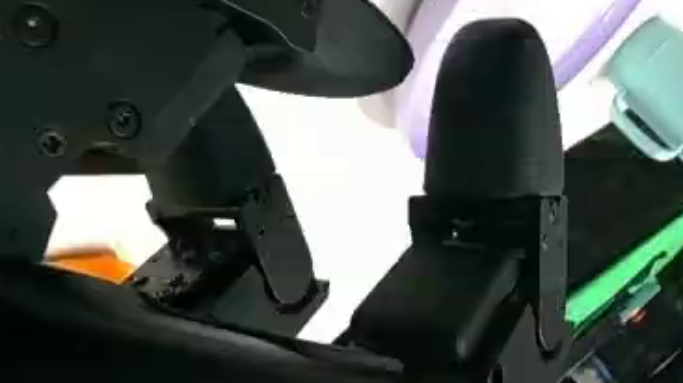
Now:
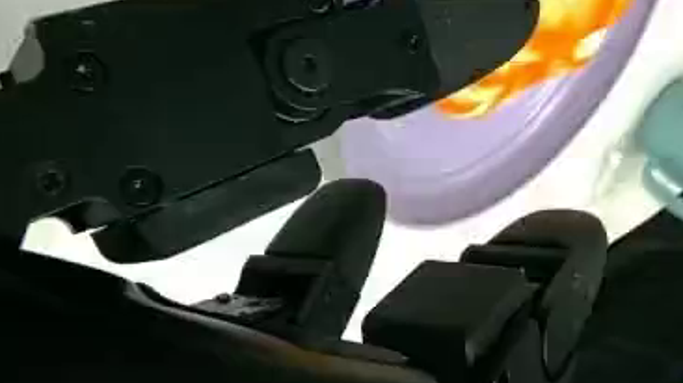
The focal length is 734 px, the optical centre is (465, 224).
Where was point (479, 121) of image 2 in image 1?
hidden
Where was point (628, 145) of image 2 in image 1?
[598, 72]
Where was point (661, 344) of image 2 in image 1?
[587, 227]
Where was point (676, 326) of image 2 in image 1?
[602, 211]
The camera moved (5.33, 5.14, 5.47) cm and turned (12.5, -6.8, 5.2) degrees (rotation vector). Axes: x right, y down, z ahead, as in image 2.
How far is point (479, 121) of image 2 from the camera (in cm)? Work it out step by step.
Match in image 1: hidden, so can't triangulate
Estimated depth: about 35.6 cm
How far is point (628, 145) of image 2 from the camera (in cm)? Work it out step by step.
Match in image 1: (598, 72)
Lens distortion: small
With the camera's turn undone = (598, 72) rotated by (-12.5, 6.8, -5.2) degrees = (679, 217)
Disparity in y = 217 - 145 = 72 px
Pixels from centre = 217 - 224 = -7 px
Depth = (focal length * move down - pixels from centre * move ahead) / disparity = (734 * 5.14 - (-7) * 5.47) / 72 = (3772.76 - (-38.29)) / 72 = 3811.05 / 72 = 52.9 cm
